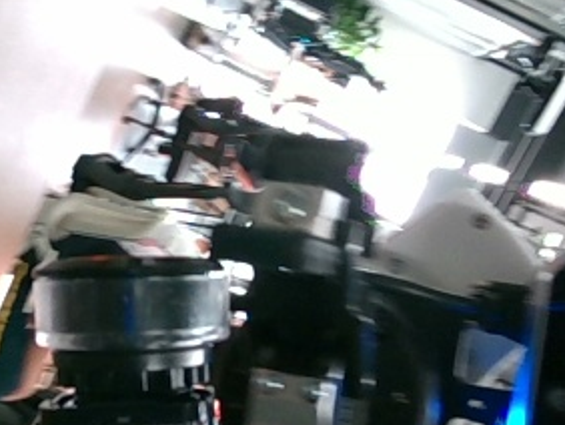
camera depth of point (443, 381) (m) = 0.291
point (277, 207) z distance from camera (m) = 0.249
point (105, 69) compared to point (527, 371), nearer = point (527, 371)
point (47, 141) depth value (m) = 1.374
